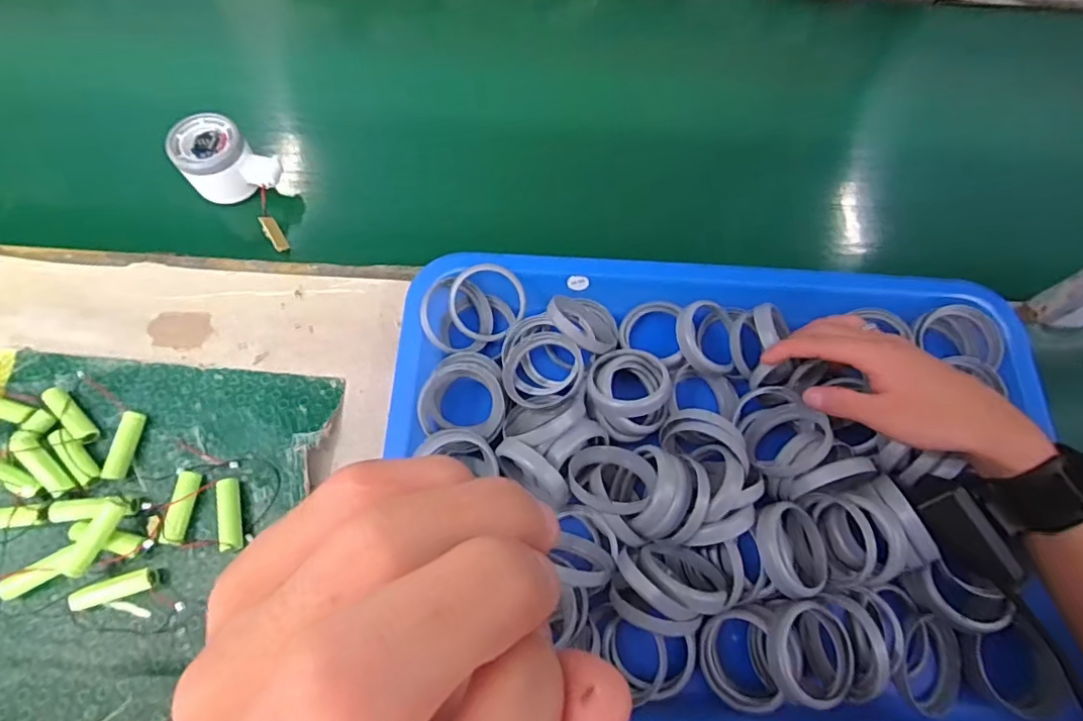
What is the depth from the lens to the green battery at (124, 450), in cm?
41.6
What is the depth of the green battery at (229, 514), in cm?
40.1
